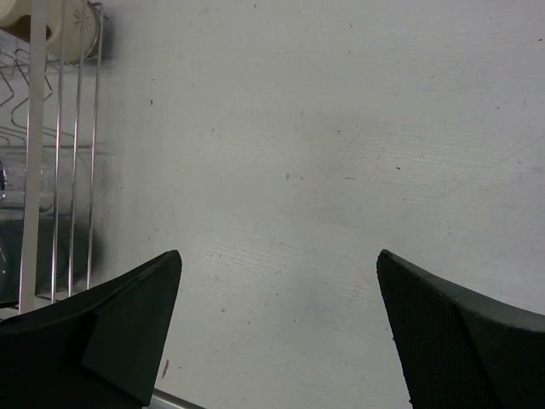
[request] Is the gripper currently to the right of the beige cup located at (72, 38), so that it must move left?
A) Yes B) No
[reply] A
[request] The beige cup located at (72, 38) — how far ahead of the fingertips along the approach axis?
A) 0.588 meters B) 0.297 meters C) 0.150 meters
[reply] B
